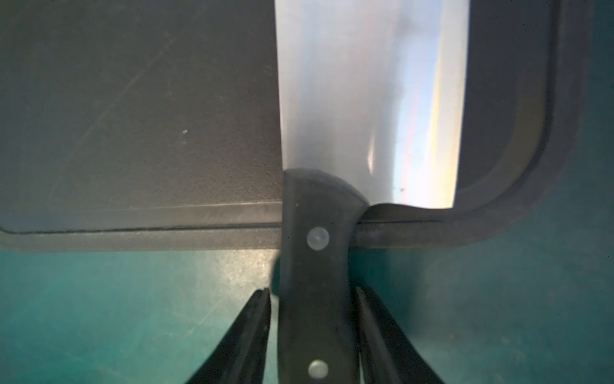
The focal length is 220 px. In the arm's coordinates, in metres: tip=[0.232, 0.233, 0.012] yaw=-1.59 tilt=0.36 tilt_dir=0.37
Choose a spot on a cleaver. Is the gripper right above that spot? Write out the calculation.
Cleaver: pixel (372, 59)
Spot straight below the gripper: (316, 312)
Error right in the picture ≈ 0.018 m
Error up in the picture ≈ 0.095 m
Picture right, in the arm's axes = (cos(yaw), sin(yaw)) = (cos(-1.59), sin(-1.59)) = (-0.019, -1.000)
Picture up, in the arm's axes = (-sin(yaw), cos(yaw)) = (1.000, -0.019)
Move = error right × picture right + error up × picture up = 0.018 × (-0.019, -1.000) + 0.095 × (1.000, -0.019) = (0.095, -0.020) m
Target = tip + move = (0.232, 0.233) + (0.095, -0.020) = (0.327, 0.213) m
Distance to move = √(0.095² + (-0.020)²) = 0.097 m
Lined up (within 0.02 m)? 0.097 ≥ 0.02, so no
